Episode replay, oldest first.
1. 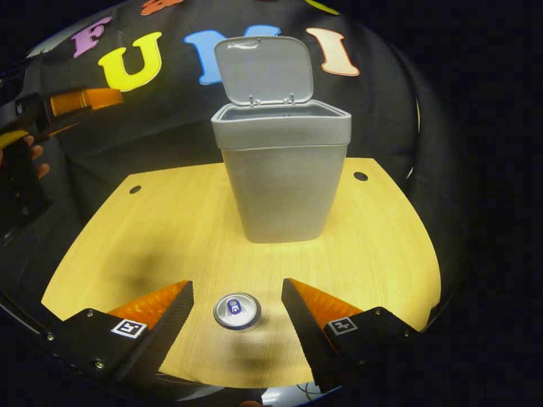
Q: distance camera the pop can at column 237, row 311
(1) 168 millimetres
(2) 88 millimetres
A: (1)
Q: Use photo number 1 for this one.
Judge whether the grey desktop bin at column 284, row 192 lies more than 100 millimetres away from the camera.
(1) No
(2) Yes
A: (2)
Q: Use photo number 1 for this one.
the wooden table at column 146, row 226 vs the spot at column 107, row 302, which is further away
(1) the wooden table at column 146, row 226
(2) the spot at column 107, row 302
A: (1)
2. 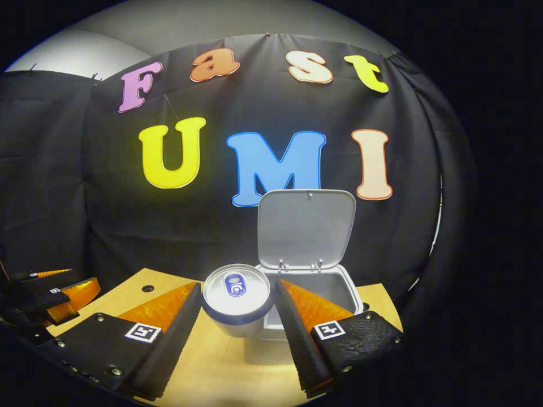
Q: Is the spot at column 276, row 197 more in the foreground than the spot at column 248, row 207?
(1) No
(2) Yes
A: (2)
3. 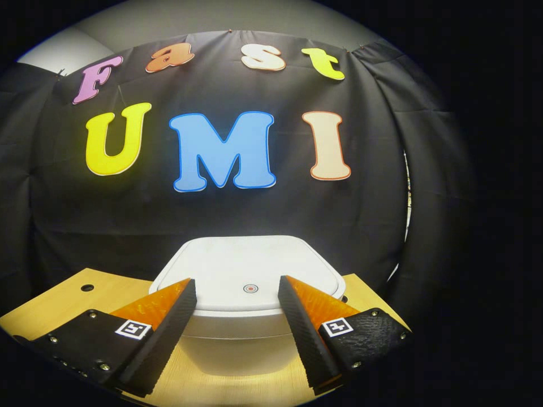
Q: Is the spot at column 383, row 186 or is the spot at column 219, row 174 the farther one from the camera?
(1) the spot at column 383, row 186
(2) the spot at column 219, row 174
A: (1)
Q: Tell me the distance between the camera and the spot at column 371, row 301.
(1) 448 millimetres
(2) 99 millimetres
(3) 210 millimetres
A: (1)
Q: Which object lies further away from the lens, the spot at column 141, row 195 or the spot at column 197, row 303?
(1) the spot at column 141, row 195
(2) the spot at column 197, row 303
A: (1)
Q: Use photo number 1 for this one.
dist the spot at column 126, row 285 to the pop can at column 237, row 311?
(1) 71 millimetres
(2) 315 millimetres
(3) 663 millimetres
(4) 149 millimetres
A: (2)
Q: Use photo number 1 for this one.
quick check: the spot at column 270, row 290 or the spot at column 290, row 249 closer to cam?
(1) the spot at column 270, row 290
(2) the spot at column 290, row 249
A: (1)
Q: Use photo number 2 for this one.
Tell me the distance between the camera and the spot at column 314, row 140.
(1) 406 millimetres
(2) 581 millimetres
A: (2)
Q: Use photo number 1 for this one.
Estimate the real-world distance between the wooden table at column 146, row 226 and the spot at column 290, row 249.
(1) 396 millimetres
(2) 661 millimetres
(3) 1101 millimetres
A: (1)
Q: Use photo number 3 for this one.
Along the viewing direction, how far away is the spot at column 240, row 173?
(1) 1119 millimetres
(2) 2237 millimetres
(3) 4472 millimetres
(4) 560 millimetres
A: (4)
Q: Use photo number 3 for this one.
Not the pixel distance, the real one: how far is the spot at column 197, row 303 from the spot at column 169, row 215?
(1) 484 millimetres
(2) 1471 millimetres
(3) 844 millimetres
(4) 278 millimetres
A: (1)
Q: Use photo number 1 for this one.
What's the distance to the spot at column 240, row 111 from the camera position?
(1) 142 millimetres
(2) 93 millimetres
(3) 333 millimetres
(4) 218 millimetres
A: (3)
